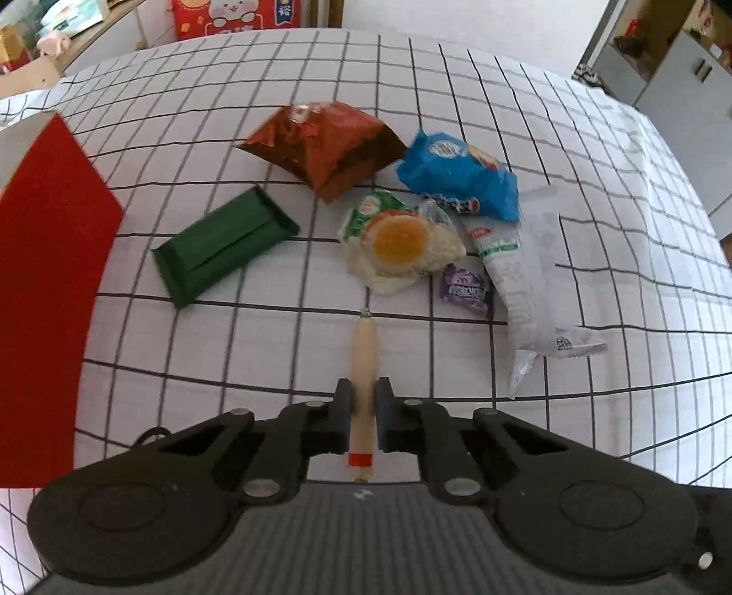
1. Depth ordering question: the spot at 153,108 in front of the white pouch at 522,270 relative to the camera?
no
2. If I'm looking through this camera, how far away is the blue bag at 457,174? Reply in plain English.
0.197 m, roughly.
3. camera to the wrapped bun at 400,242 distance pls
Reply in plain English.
0.181 m, roughly.
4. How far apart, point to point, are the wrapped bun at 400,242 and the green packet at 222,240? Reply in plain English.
0.108 m or so.
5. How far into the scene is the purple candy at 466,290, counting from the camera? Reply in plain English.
0.196 m from the camera.
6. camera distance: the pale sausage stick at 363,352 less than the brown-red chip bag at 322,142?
yes
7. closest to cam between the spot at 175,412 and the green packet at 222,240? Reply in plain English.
Going with the spot at 175,412.
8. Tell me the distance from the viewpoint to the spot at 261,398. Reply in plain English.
0.174 m from the camera.
